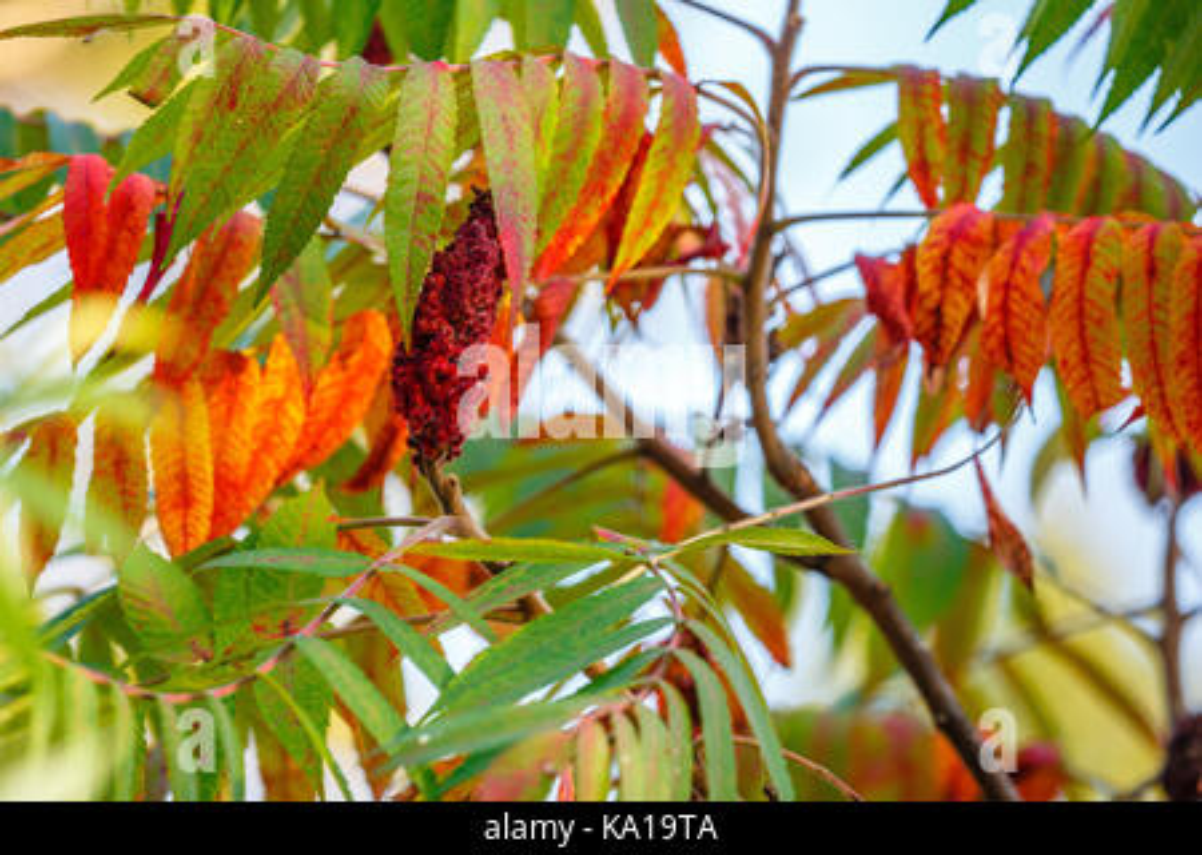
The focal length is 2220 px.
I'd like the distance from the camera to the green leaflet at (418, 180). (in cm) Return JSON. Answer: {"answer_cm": 80.2}
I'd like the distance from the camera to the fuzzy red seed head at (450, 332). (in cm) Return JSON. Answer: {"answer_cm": 86.5}
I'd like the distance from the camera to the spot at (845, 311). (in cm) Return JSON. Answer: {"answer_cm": 117.2}
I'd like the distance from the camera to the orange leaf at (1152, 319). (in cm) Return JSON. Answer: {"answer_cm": 96.1}
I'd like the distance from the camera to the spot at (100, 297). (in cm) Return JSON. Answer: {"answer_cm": 89.5}
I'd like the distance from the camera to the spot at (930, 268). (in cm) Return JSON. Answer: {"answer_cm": 98.2}
